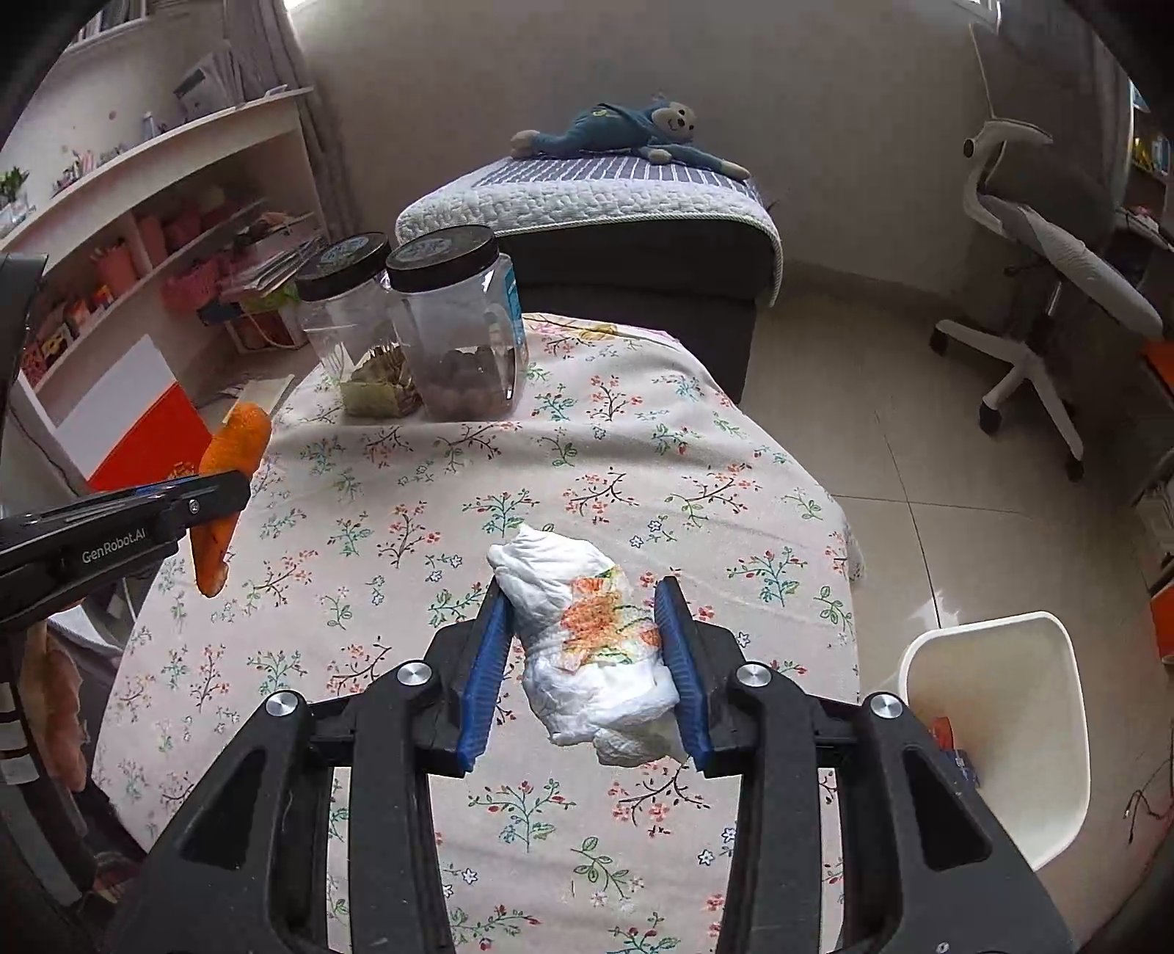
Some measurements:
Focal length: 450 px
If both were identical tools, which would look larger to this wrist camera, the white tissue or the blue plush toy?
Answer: The white tissue
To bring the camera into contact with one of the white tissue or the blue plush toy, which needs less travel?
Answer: The white tissue
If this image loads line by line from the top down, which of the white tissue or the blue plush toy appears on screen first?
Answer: The blue plush toy
